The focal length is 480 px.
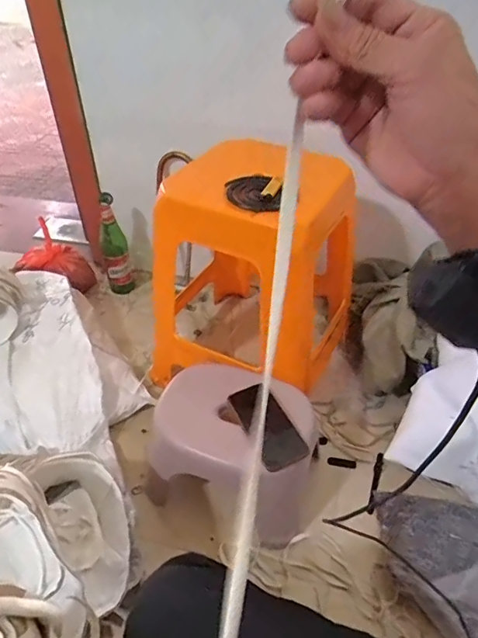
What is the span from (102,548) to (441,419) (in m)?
0.634

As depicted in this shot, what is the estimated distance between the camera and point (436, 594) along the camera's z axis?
73.3cm

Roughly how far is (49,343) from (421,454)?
80.8cm

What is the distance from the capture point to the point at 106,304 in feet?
4.553

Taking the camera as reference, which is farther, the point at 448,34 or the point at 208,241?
the point at 208,241

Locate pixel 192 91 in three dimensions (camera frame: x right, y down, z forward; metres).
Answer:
(-0.095, -0.468, 0.989)

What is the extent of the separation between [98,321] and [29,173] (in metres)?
1.221

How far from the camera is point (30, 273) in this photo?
1251 mm

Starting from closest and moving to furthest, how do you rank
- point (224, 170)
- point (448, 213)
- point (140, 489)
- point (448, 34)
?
1. point (448, 34)
2. point (448, 213)
3. point (224, 170)
4. point (140, 489)

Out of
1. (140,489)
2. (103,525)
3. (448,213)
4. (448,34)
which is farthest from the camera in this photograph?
(140,489)

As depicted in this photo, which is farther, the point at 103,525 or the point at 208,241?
the point at 208,241

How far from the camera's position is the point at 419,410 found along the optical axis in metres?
0.955

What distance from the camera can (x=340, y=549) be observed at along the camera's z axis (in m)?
0.849

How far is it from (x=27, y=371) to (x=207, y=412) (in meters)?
0.443

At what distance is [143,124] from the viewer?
1124 mm

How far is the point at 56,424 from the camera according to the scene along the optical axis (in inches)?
38.21

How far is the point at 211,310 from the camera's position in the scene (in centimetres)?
134.0

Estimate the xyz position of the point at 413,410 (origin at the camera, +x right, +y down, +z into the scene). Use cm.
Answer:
(35.1, 18.5, 96.5)

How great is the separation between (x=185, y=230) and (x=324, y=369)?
1.586 ft

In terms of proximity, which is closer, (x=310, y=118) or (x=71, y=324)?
(x=310, y=118)

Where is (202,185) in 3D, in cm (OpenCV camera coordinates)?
(-6.2, -22.5, 80.8)

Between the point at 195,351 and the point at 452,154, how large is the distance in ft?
2.649

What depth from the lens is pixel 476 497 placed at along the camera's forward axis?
0.887 meters
